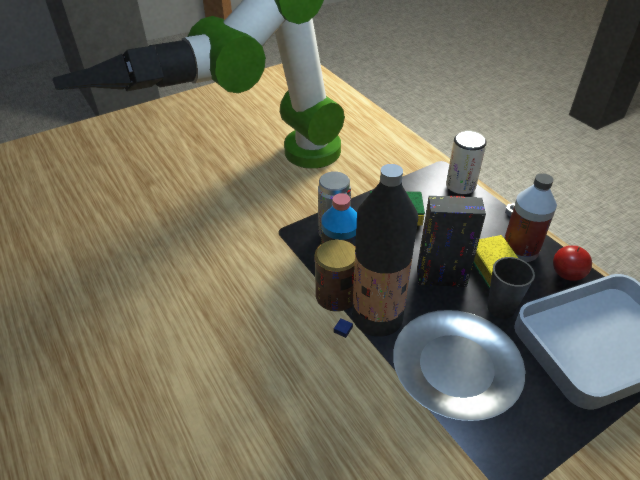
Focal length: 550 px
Teleop here, how wide is the bottle at (383, 255) so I can set the jaws? Answer: 3.3 inches
Teleop here, how wide is the box at (450, 240) so I can set the jaws? Answer: 3.7 inches
How long is the cup at (506, 293) in actual size? Answer: 4.2 inches
Work out how far the bottle at (383, 255) is from the camera's viewpoint. Answer: 30.8 inches
